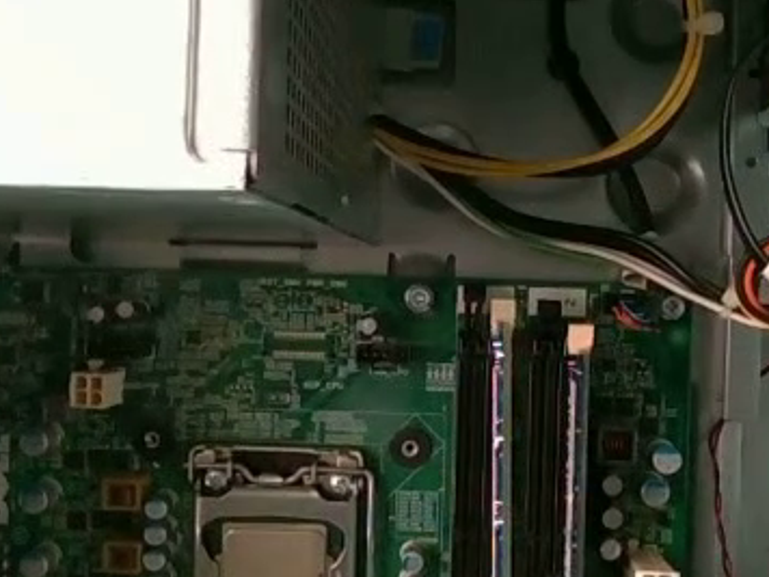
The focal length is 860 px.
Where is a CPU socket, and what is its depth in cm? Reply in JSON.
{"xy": [286, 513], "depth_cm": 24.2}
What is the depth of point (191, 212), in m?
0.151
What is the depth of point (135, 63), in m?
0.105
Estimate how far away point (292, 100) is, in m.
0.128
